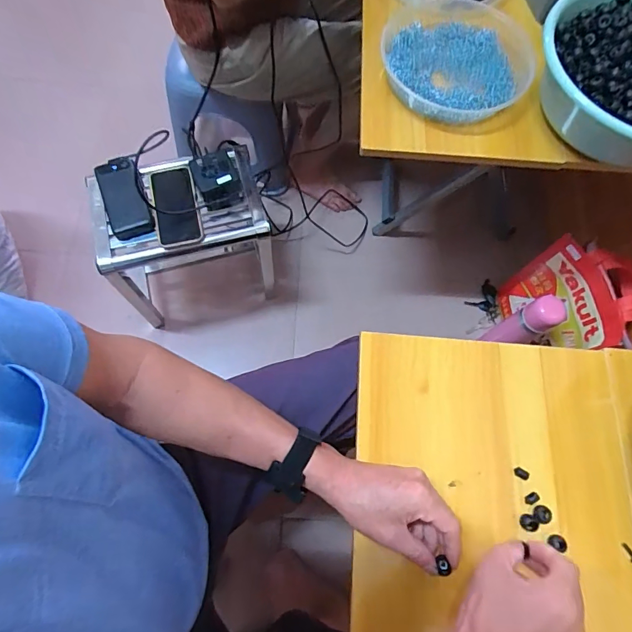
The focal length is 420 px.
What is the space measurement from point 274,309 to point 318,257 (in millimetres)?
169

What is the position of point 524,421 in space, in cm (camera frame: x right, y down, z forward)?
(23.2, 11.7, 46.5)

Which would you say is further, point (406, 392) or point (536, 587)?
point (406, 392)

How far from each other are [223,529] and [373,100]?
2.638 feet

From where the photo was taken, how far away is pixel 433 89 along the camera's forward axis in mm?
588

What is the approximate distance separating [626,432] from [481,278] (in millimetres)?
565

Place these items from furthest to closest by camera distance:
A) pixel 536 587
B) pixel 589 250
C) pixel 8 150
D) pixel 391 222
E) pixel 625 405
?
pixel 8 150 → pixel 391 222 → pixel 589 250 → pixel 625 405 → pixel 536 587

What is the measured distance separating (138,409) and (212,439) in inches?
2.88

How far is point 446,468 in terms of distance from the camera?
45.8cm

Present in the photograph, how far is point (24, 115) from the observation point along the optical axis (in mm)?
1600

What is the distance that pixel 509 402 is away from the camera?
0.469 m

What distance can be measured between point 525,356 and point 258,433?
0.319 meters

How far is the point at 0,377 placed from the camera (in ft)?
0.794

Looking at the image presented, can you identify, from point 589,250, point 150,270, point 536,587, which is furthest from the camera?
point 150,270

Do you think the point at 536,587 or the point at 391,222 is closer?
the point at 536,587

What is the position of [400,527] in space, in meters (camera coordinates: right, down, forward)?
(0.078, 0.195, 0.380)

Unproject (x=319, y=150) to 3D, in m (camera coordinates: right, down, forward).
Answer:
(0.007, -0.385, 0.979)

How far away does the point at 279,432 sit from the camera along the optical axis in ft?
1.286

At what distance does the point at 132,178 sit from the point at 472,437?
2.116ft

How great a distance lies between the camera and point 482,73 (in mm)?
606

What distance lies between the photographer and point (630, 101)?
517 mm

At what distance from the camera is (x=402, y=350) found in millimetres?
487

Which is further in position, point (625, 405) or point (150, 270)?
point (150, 270)
